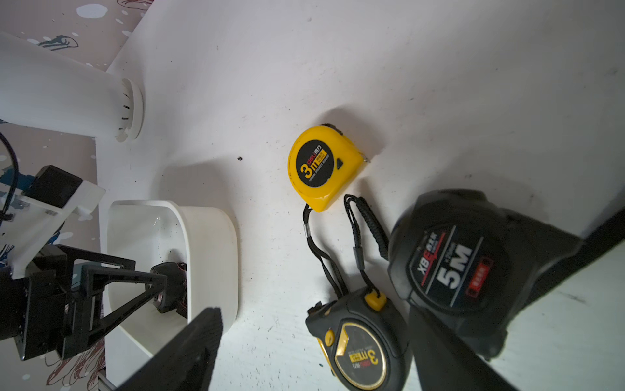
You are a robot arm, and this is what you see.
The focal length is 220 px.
the point at x=133, y=229 to the point at x=243, y=28 straight line (cm)	32.7
the point at x=559, y=50 to the point at x=474, y=159 straight line (cm)	6.4
the point at x=296, y=182 to the point at x=135, y=153 straight line (cm)	43.0
